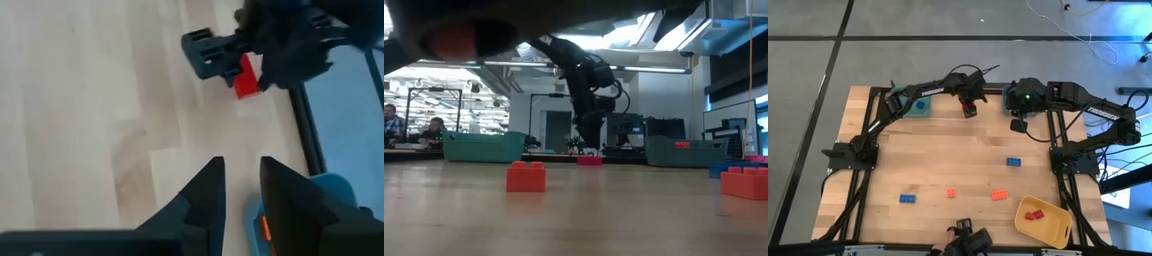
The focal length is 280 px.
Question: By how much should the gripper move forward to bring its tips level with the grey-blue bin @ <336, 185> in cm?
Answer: Approx. 23.2 cm.

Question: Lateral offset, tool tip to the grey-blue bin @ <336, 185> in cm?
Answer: 15.9 cm to the right.

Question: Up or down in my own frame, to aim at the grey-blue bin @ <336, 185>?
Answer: Down.

